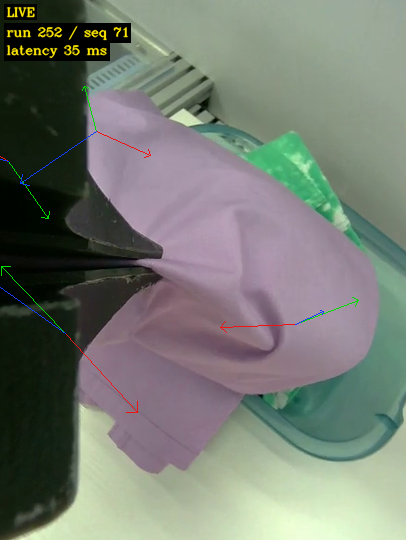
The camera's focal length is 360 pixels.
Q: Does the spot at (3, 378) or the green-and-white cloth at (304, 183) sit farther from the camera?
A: green-and-white cloth at (304, 183)
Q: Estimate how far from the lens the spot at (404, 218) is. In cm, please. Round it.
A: 54
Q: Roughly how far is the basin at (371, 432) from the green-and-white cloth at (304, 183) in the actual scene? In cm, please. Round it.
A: 25
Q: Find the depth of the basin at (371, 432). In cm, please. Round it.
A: 32
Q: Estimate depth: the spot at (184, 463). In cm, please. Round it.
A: 29
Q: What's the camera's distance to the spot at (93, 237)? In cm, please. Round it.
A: 8
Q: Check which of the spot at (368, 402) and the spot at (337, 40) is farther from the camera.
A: spot at (337, 40)
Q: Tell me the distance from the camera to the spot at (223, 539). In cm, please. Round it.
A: 33
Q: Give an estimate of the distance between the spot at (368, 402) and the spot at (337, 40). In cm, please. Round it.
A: 42
